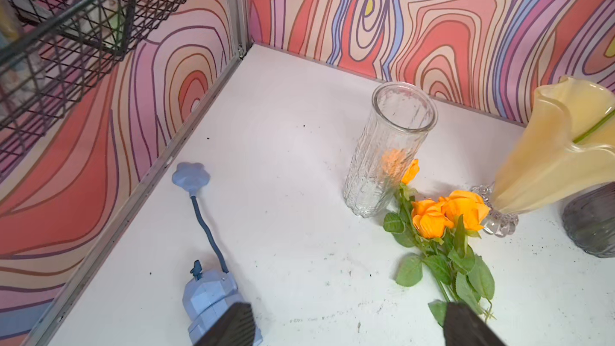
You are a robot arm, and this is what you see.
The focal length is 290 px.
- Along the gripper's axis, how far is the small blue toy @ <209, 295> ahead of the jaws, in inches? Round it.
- about 6 in
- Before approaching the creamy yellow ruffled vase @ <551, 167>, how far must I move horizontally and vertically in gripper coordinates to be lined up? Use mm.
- right: 247 mm / down: 78 mm
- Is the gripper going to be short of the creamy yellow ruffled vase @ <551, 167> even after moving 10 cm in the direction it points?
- yes
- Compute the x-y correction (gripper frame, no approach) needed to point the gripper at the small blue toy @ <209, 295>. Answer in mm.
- left: 145 mm / down: 173 mm
